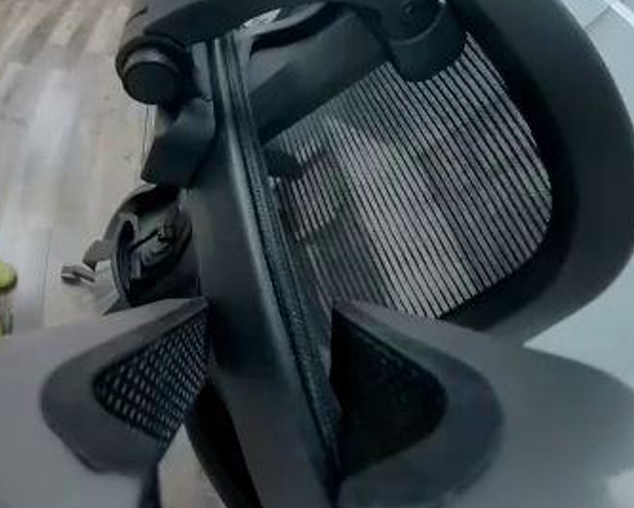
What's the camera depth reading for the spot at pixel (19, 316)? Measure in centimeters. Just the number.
60.3
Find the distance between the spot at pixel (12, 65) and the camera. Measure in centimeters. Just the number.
62.9
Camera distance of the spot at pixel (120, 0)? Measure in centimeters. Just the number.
111.8
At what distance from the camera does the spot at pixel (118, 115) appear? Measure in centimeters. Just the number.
98.2
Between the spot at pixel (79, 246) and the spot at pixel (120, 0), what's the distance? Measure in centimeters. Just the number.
171.1
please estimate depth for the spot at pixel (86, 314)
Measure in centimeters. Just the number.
73.8
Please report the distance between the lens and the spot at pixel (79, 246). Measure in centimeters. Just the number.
76.8
